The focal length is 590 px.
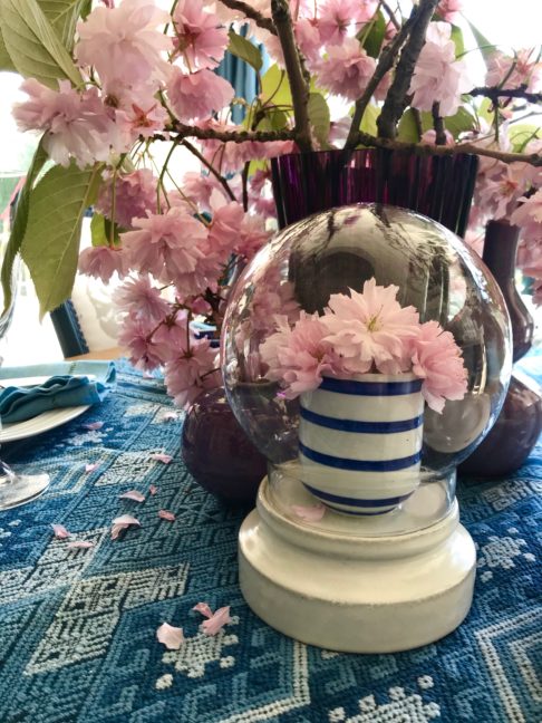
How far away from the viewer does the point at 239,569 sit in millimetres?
397

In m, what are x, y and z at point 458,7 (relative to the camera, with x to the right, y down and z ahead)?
(0.14, -0.26, 0.44)

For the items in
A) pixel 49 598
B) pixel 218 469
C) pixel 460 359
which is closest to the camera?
pixel 460 359

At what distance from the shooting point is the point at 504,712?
29cm

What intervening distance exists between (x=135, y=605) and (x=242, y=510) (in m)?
0.13

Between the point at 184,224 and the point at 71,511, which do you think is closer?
the point at 184,224

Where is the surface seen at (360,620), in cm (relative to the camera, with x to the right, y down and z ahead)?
(5, 15, 33)

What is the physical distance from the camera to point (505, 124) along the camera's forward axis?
441 mm

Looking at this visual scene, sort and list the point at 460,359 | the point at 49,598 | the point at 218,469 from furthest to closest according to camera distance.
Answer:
the point at 218,469 > the point at 49,598 > the point at 460,359

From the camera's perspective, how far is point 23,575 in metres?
0.41

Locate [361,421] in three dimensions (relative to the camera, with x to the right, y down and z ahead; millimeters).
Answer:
(50, 33, 328)

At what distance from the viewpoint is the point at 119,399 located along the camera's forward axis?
2.58 ft

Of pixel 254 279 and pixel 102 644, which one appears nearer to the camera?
pixel 102 644

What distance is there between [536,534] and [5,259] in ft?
1.39

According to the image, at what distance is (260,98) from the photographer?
50 cm

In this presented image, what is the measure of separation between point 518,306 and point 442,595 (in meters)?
0.29

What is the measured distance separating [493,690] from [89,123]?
36cm

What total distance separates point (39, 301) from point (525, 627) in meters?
0.37

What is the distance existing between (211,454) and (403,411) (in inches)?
6.9

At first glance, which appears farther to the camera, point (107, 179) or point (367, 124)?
point (367, 124)

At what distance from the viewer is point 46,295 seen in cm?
40

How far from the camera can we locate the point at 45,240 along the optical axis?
1.29 feet

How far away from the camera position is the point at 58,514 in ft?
1.61
